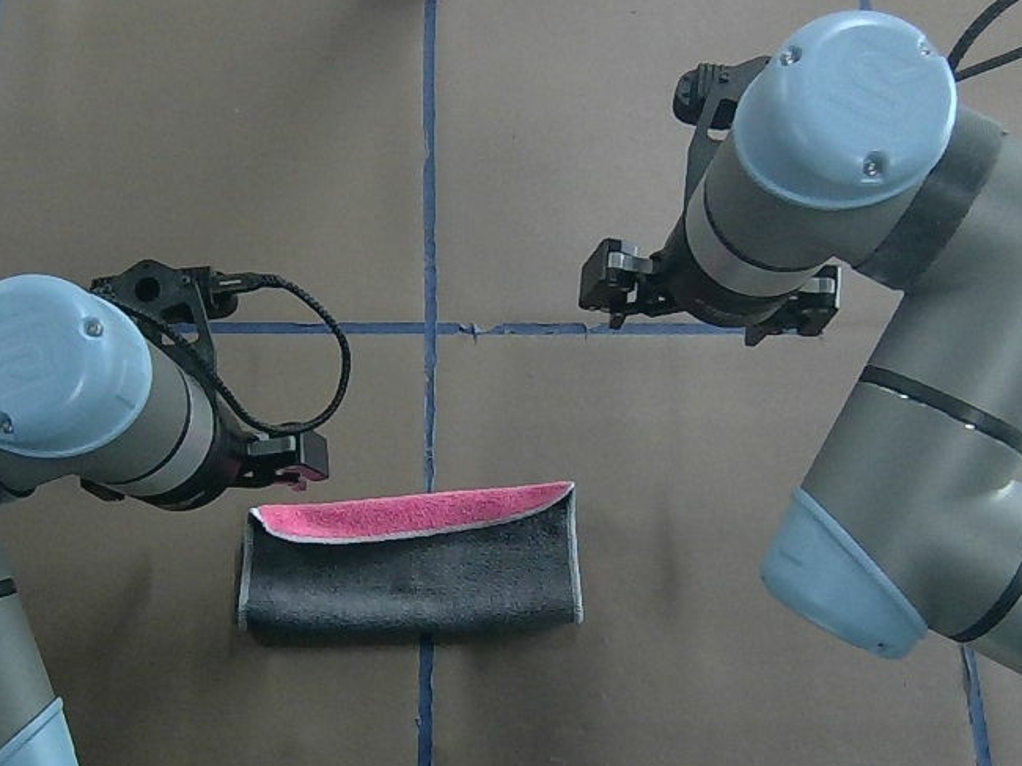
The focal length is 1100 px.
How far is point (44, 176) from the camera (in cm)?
94.2
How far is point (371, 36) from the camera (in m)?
0.999
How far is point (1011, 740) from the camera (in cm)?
78.7
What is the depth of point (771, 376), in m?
0.887
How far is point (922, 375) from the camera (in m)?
0.454
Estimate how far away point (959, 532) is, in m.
0.453
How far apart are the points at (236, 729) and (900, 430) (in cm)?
51.7
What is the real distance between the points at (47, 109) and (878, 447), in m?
0.800
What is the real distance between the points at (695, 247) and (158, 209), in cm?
54.1
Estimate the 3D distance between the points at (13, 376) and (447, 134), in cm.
59.6
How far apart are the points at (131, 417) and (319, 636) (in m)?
0.344
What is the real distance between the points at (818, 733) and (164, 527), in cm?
50.4
